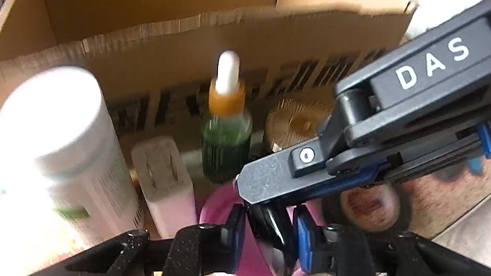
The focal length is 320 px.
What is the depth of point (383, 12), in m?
0.220
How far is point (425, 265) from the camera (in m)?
0.071
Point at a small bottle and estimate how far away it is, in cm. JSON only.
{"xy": [226, 131], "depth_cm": 19.2}
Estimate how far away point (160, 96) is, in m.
0.189
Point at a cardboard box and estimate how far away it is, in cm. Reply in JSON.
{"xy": [147, 11], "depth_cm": 35.2}
